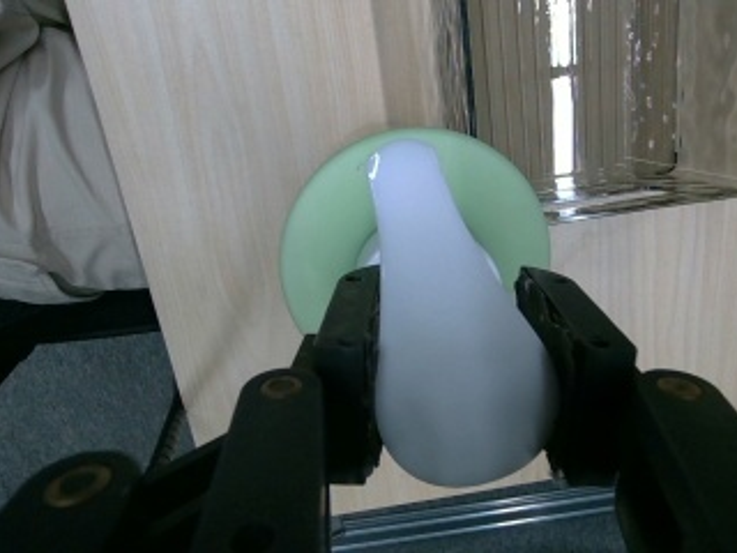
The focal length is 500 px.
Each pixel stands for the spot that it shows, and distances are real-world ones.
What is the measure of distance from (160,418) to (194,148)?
89.2 centimetres

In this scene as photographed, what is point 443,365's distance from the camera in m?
0.081

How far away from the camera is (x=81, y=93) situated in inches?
13.94

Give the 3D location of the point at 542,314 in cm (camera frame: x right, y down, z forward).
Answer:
(3.3, 0.7, 9.1)

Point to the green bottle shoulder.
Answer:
(325, 231)

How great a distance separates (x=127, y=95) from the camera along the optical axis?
11.88 inches

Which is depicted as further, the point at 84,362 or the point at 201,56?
the point at 84,362

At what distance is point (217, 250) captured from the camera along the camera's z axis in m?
0.330

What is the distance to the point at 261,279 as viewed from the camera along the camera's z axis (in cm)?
33.6

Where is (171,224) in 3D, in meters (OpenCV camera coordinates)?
(-0.123, -0.033, 0.325)

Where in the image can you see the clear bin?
(659, 104)

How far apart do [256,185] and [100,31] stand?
4.62 inches

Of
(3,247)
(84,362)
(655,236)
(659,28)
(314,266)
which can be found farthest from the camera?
(84,362)

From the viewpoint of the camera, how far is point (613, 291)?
13.38 inches

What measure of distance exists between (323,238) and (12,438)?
121.2cm

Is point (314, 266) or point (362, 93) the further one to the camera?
point (362, 93)

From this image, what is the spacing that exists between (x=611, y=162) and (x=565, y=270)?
77mm

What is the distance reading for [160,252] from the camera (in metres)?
0.330

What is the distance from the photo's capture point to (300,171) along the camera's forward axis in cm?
31.5
